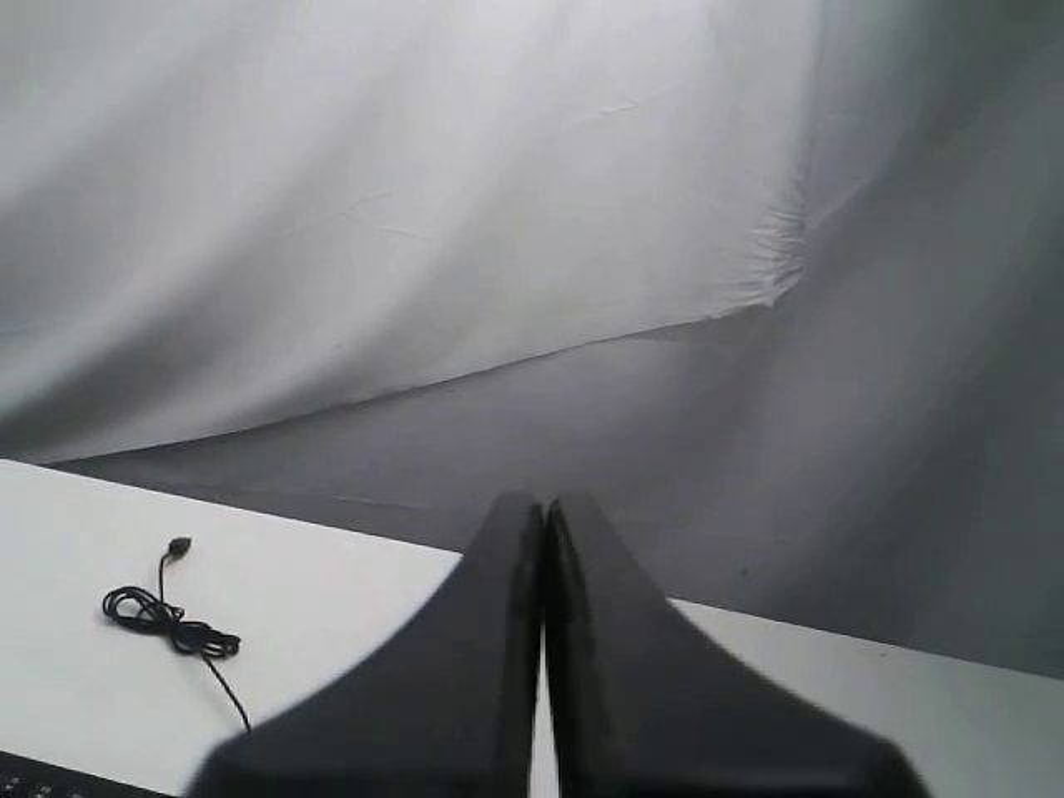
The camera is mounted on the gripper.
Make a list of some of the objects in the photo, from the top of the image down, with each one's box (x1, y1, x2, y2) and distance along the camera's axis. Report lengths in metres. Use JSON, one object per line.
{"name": "white fabric curtain", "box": [0, 0, 823, 461], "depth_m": 0.898}
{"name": "black coiled cable", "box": [101, 537, 251, 732], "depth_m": 0.620}

